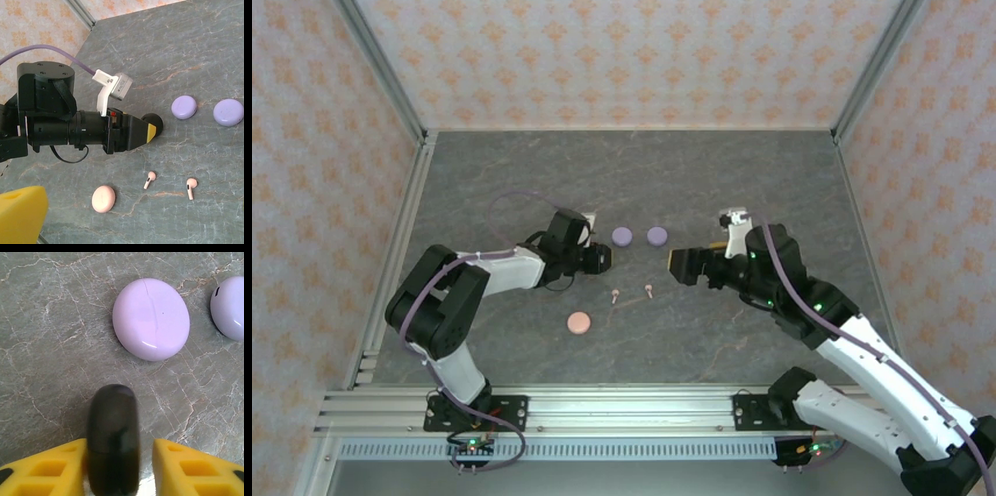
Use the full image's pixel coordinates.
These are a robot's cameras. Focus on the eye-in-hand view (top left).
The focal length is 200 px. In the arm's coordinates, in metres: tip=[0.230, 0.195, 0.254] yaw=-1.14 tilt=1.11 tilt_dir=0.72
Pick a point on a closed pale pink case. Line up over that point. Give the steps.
Closed pale pink case: pixel (103, 198)
Spot straight below the gripper: (231, 229)
Error right in the picture ≈ -0.214 m
Error up in the picture ≈ 0.058 m
Picture right, in the arm's axes = (cos(yaw), sin(yaw)) = (cos(-1.14), sin(-1.14)) = (0.418, -0.909)
Picture up, in the arm's axes = (-sin(yaw), cos(yaw)) = (0.909, 0.418)
Move = error right * picture right + error up * picture up = -0.214 * (0.418, -0.909) + 0.058 * (0.909, 0.418) = (-0.037, 0.219) m
Target = tip + move = (0.230, 0.195) + (-0.037, 0.219) = (0.193, 0.414) m
Distance to move = sqrt((-0.037)^2 + 0.219^2) = 0.222 m
Already lined up (within 0.02 m)? 0.222 >= 0.02, so no
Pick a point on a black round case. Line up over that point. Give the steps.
Black round case: pixel (153, 122)
Spot straight below the gripper: (231, 229)
Error right in the picture ≈ -0.100 m
Error up in the picture ≈ 0.186 m
Picture right, in the arm's axes = (cos(yaw), sin(yaw)) = (cos(-1.14), sin(-1.14)) = (0.418, -0.909)
Picture up, in the arm's axes = (-sin(yaw), cos(yaw)) = (0.909, 0.418)
Move = error right * picture right + error up * picture up = -0.100 * (0.418, -0.909) + 0.186 * (0.909, 0.418) = (0.127, 0.169) m
Target = tip + move = (0.230, 0.195) + (0.127, 0.169) = (0.357, 0.364) m
Distance to move = sqrt(0.127^2 + 0.169^2) = 0.211 m
Already lined up (within 0.02 m)? 0.211 >= 0.02, so no
